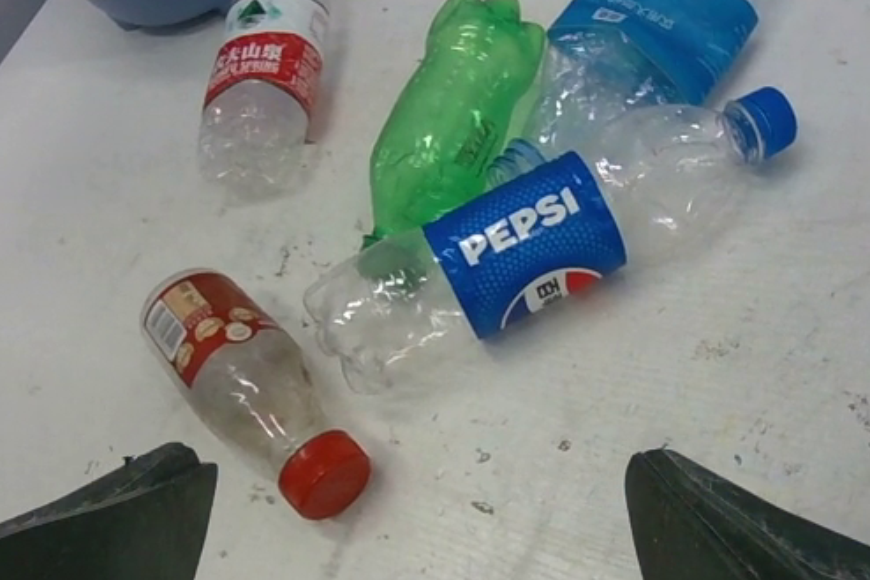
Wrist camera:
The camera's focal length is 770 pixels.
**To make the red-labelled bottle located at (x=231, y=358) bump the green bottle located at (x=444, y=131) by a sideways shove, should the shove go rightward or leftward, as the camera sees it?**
rightward

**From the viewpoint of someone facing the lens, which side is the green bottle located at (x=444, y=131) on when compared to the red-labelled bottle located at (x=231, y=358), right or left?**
left

